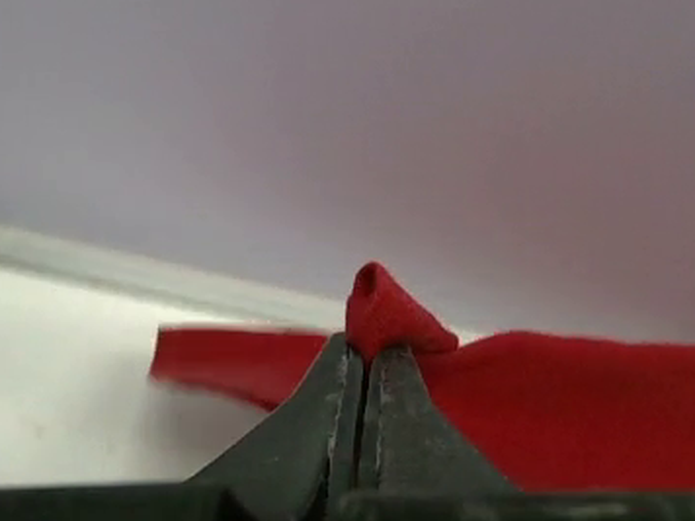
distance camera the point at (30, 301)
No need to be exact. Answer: Approximately 0.63m.
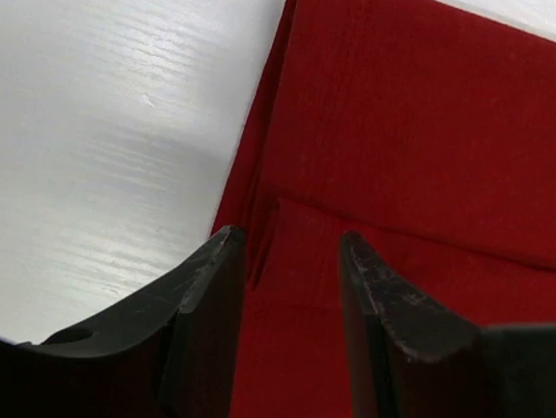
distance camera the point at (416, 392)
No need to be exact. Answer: Approximately 0.05m.
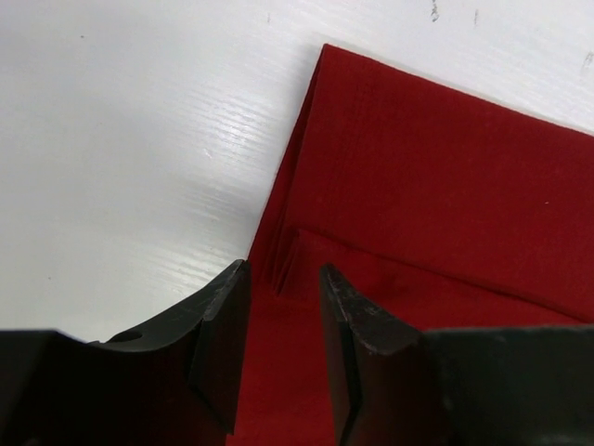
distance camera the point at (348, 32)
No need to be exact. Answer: Approximately 0.16m.
